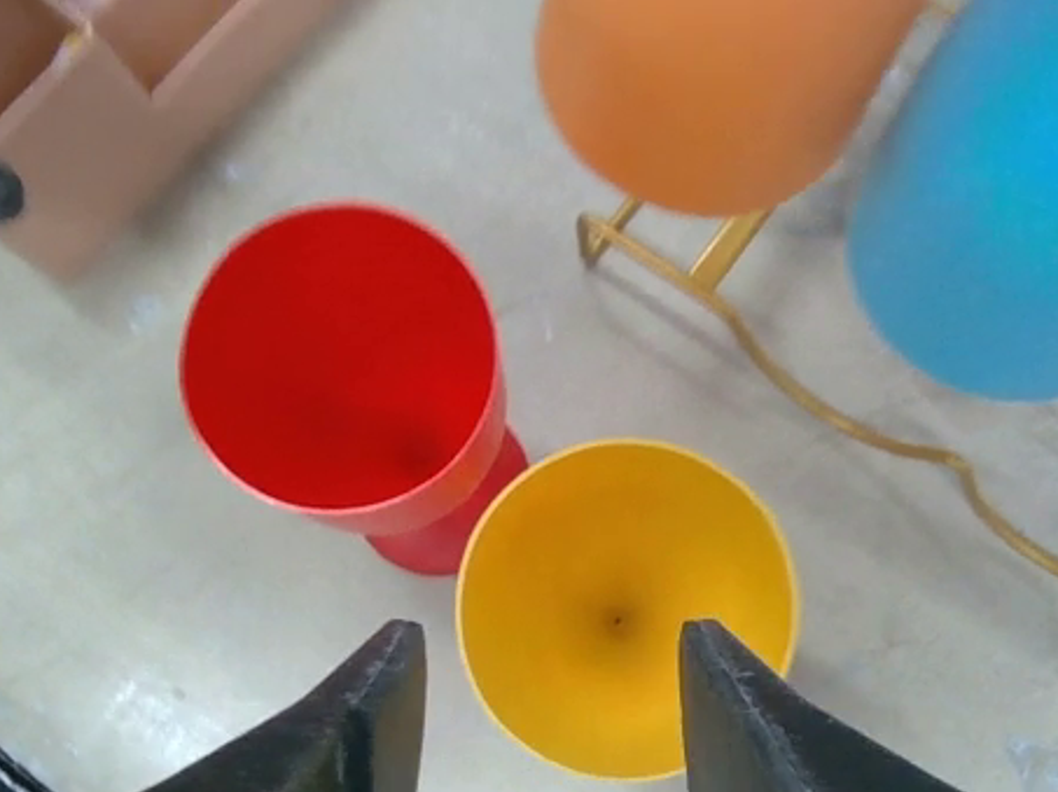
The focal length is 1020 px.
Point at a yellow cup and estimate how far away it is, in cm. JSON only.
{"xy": [629, 543], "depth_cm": 29.9}
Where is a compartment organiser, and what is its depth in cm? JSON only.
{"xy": [80, 80], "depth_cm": 37.1}
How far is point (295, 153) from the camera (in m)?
0.444
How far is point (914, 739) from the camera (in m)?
0.396
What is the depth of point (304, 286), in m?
0.285
